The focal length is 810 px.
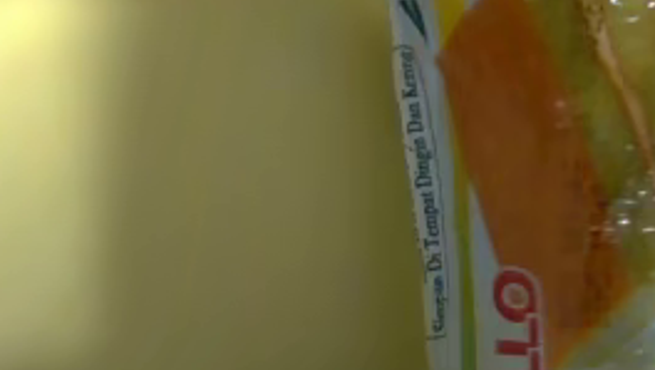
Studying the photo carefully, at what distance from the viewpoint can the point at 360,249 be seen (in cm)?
10.7

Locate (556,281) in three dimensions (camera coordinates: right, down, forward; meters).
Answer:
(0.029, 0.012, 0.099)

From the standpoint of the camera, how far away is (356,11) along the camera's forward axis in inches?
4.21

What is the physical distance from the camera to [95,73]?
0.094 meters

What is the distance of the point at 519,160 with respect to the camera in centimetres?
9.9

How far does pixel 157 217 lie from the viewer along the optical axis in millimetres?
98

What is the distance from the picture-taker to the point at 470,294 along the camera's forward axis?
9.9cm

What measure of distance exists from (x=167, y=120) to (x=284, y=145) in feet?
0.048

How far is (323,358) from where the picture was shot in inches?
4.11

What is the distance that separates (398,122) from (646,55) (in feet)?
0.111

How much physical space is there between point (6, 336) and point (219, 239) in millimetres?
25

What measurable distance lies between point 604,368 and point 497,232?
0.87 inches

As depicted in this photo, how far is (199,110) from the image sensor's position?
10.0 cm

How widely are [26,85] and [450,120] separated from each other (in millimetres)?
48

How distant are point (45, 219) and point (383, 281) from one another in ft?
0.137

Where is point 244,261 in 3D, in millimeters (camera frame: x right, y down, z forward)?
(-10, 9, 102)

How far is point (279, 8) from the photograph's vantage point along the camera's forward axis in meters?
0.103

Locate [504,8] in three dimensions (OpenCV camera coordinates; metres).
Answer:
(0.022, -0.022, 0.098)
